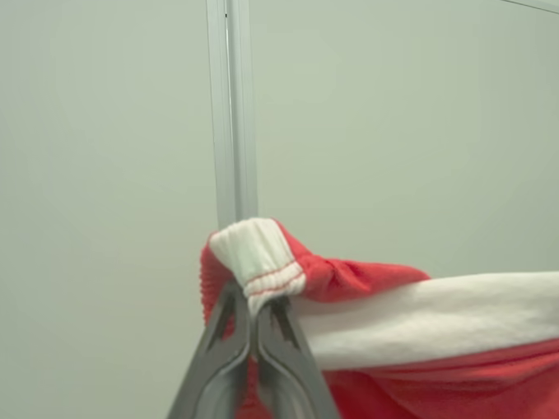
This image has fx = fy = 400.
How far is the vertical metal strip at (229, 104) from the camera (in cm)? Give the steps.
Actual span ≈ 6.8 cm
Edge pixels: (213, 105), (253, 104)
Span in the image = √((253 - 213)² + (105 - 104)²) = 40 px
Depth = focal length × actual span / span in the image = 400 × 6.8 / 40 = 68.0 cm
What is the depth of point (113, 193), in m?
0.595
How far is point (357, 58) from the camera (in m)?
0.731
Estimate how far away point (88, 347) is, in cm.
58.8
